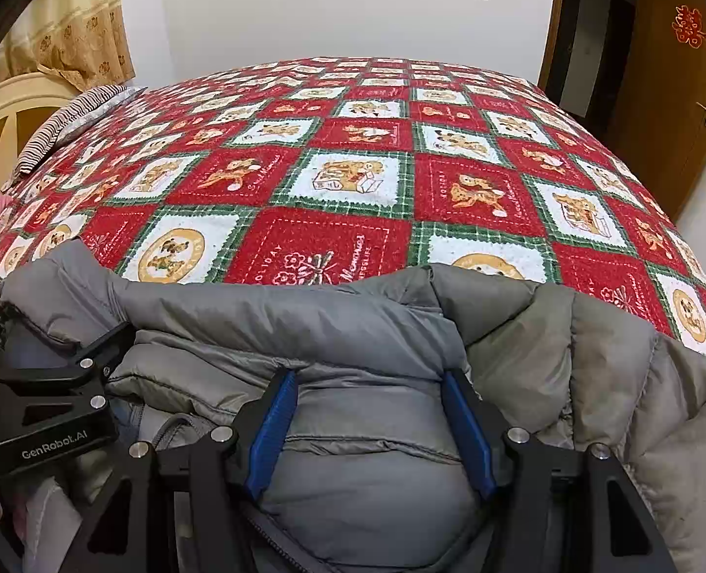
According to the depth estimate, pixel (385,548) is 0.064 m from the camera.
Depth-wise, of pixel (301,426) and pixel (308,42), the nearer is pixel (301,426).
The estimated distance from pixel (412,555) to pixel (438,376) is 0.067 m.
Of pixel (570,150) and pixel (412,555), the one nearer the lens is pixel (412,555).
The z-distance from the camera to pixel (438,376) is 0.108 m.
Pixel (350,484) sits 0.079 m from the camera.
